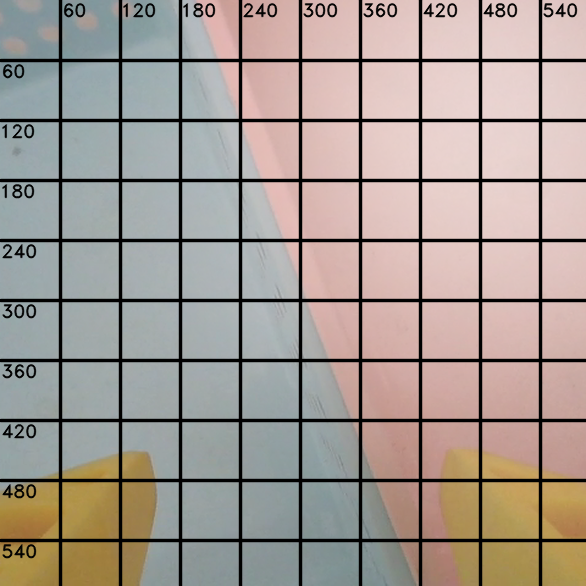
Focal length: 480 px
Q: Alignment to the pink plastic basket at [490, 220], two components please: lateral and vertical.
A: 81 millimetres right, 13 millimetres up
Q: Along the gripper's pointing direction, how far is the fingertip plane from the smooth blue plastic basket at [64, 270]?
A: 108 millimetres
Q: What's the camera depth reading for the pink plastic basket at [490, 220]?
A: 196 millimetres
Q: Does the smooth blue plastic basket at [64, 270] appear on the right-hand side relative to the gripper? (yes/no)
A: no
